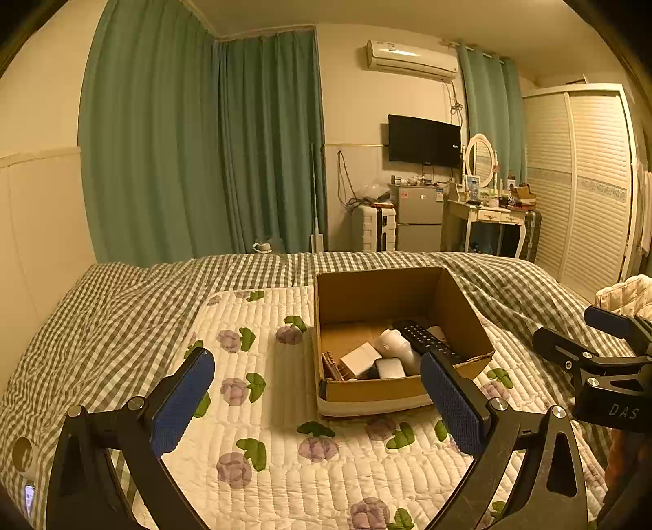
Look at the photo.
- Does point x=412, y=160 sit beyond the 3 m mark from the camera? True or false?
- False
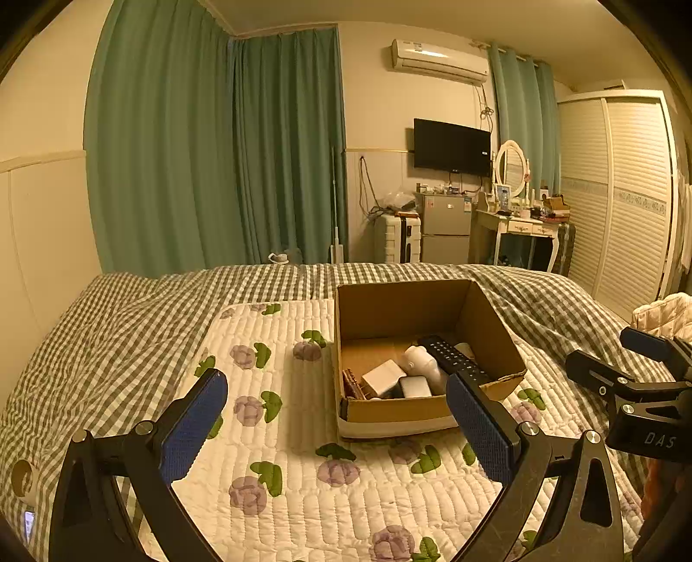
- Does point x=433, y=393 sit beyond the 0.6 m mark from the camera? True or false?
- False
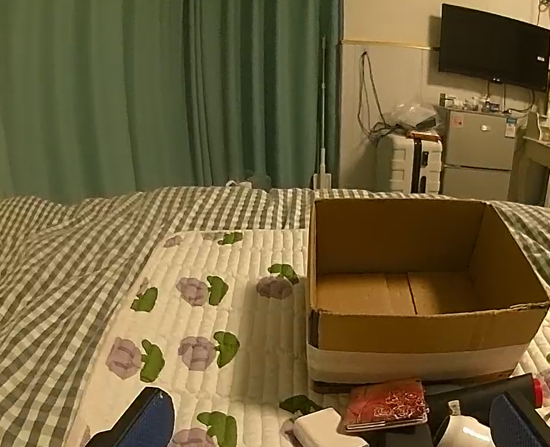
- Does point x=335, y=115 sit beyond the 5 m mark from the camera? True or false?
- False
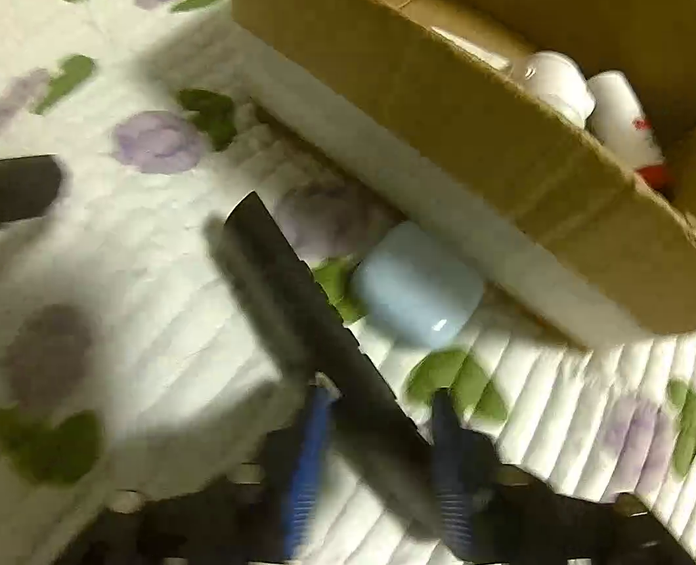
- Does point x=501, y=392 sit beyond the 0.09 m mark from the camera? True or false?
- True
